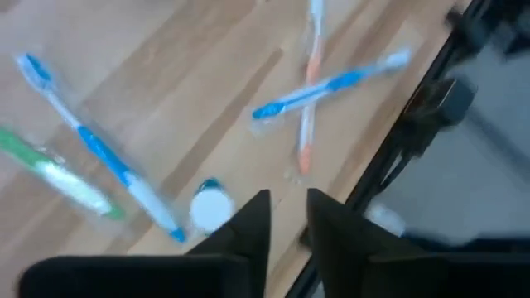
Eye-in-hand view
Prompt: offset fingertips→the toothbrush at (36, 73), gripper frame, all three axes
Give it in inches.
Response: left: 7; up: 2; forward: 4

